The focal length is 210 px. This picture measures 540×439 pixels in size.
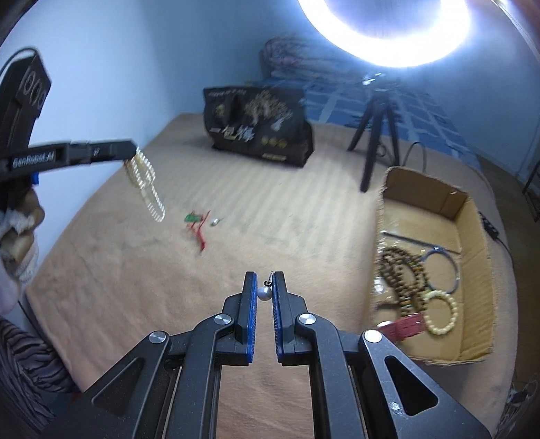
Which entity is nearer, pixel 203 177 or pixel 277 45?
pixel 203 177

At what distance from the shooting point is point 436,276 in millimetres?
219

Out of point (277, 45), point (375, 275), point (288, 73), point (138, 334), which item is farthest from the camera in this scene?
point (288, 73)

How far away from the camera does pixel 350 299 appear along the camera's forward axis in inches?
8.86

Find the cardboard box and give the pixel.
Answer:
[476,270]

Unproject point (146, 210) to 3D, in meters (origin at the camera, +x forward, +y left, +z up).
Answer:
(0.358, 0.235, 0.019)

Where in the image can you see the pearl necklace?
(146, 185)

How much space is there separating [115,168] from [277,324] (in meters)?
0.628

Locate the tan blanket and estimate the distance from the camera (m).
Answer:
(286, 218), 0.316 m

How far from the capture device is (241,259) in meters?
0.276

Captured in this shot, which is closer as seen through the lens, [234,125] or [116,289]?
[116,289]

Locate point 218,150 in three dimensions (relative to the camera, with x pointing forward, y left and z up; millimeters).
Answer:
(468, 120, 161)

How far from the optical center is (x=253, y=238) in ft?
0.974

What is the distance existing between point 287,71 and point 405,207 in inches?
39.21

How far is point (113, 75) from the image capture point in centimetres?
35.4

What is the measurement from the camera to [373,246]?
0.880 feet

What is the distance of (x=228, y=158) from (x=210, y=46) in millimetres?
597

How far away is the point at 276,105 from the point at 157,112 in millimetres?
452

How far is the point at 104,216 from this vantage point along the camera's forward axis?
36.2cm

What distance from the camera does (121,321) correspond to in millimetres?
220

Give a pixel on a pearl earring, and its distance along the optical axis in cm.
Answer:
(264,293), 11.4 cm
